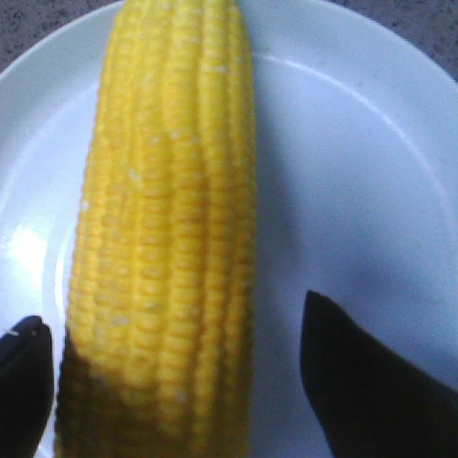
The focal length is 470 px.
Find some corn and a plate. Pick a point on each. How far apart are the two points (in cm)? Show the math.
Corn: pixel (156, 379), depth ≈ 10.4 cm
Plate: pixel (369, 131), depth ≈ 15.1 cm
Offset in the image plane ≈ 9.2 cm
Depth offset = 15.1 − 10.4 = 4.7 cm
Distance = √(offset in the image plane² + depth offset²) = √(9.2² + 4.7²) = 10.3 cm
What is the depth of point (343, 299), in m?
0.148
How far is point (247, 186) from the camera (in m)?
0.117
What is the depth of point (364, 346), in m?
0.092
